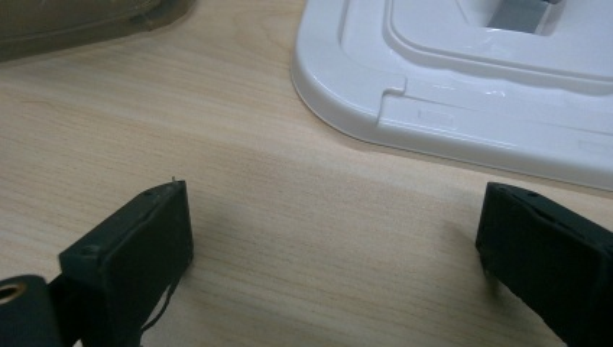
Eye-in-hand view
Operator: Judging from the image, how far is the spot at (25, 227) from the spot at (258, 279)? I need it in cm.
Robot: 8 cm
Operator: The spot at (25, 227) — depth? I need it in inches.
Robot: 4 in
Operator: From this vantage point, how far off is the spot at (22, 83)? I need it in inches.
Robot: 5 in
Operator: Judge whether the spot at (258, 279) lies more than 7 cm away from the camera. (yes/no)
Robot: Yes
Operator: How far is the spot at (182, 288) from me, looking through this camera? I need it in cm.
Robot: 9 cm
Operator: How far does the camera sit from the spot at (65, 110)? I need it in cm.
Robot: 12 cm
